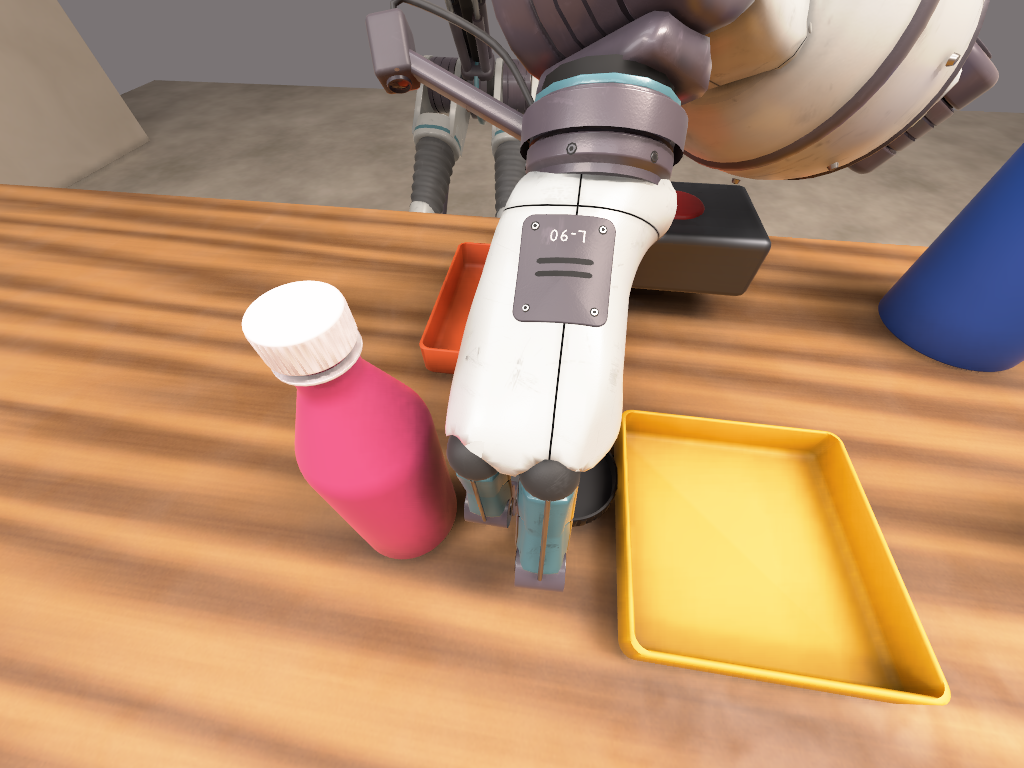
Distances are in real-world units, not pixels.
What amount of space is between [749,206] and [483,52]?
2.477 feet

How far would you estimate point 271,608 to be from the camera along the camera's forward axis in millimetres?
220

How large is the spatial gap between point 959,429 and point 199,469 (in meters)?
0.551

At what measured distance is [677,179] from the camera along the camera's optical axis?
2148 millimetres

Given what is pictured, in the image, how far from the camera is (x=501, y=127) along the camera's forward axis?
0.177 m

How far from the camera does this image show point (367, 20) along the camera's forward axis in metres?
0.171

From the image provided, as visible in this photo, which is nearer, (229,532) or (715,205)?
(229,532)

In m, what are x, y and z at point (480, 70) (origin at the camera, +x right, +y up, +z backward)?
(-0.069, 0.685, -0.851)

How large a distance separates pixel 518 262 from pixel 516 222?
0.015m

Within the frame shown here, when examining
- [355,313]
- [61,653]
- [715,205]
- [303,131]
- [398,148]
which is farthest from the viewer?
[303,131]

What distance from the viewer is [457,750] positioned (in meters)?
0.183

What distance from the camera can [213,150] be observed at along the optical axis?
243.2cm

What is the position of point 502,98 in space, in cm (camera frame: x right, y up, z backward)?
(-2.2, 66.6, -90.8)

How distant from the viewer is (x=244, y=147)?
2.457 metres

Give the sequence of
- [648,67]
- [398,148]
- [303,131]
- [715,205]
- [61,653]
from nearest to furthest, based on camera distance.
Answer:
[648,67] < [61,653] < [715,205] < [398,148] < [303,131]

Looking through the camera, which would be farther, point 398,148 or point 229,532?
point 398,148

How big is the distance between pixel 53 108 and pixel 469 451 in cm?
339.7

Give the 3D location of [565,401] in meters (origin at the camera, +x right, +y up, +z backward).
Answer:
(0.019, -0.006, -0.135)

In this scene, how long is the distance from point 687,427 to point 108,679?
357 mm

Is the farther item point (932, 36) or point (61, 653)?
point (61, 653)

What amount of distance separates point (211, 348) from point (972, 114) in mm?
4601

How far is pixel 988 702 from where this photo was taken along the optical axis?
0.631ft

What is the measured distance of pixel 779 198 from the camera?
201.0 centimetres
